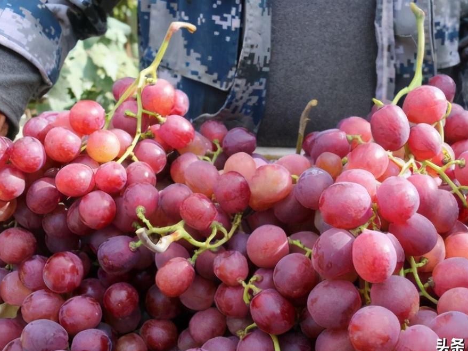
<question>Find which of the single grape located at (374, 331) and the green grape stem located at (304, 124) lies farther from the camera. Answer in JSON.</question>
<answer>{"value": "green grape stem"}</answer>
<question>Find which of the surface at (449, 274) and the surface at (142, 163) lies farther from the camera. Answer in JSON.</question>
<answer>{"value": "surface at (142, 163)"}</answer>
<question>What's the depth of the surface at (149, 136) in this frame? Answer in cm. Answer in JSON.</question>
<answer>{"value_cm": 42.1}</answer>
<question>What is the distance between the camera and the surface at (70, 151)? Answer in cm. Answer in JSON.</question>
<answer>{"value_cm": 39.3}</answer>
<question>Find the distance between the green grape stem located at (304, 124) and the single grape located at (374, 331). Answer in cm. Answer in JSON.</question>
<answer>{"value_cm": 17.4}</answer>
<question>Roughly how far is the surface at (149, 136) from the surface at (142, 163) in the actual scene? Answer in cm. Answer in JSON.</question>
<answer>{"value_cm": 2.6}</answer>
